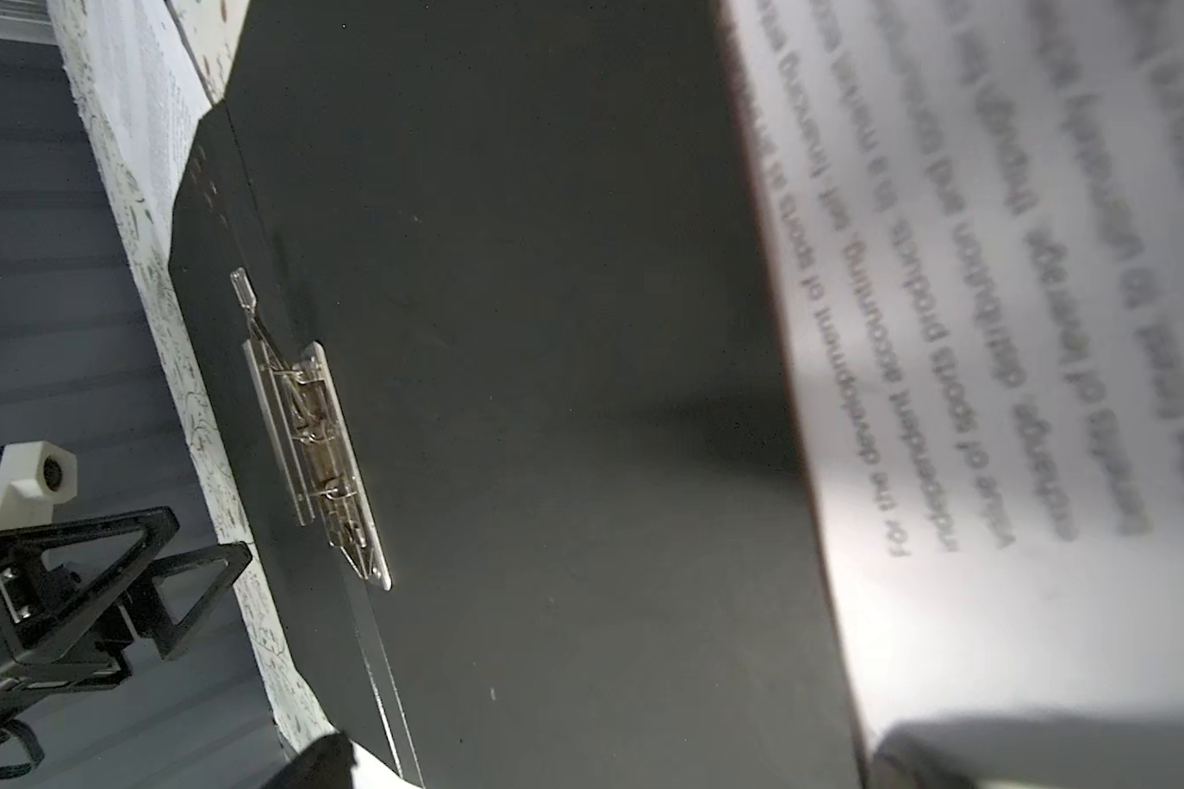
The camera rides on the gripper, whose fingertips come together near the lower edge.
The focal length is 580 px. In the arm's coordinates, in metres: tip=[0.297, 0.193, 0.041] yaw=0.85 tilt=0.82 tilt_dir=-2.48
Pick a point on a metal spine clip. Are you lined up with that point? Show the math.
Metal spine clip: at (308, 431)
Spot straight below the gripper: (721, 674)
Offset right in the picture ≈ -0.215 m
Offset up in the picture ≈ -0.001 m
Picture right, in the arm's axes = (cos(yaw), sin(yaw)) = (cos(0.85), sin(0.85)) = (0.660, 0.751)
Picture up, in the arm's axes = (-sin(yaw), cos(yaw)) = (-0.751, 0.660)
Move = offset right × picture right + offset up × picture up = -0.215 × (0.660, 0.751) + (-0.001) × (-0.751, 0.660) = (-0.141, -0.162) m
New position = tip + move = (0.297, 0.193) + (-0.141, -0.162) = (0.156, 0.031) m
Distance to move = √((-0.141)² + (-0.162)²) = 0.215 m
Lined up (within 0.02 m)? 0.215 ≥ 0.02, so no
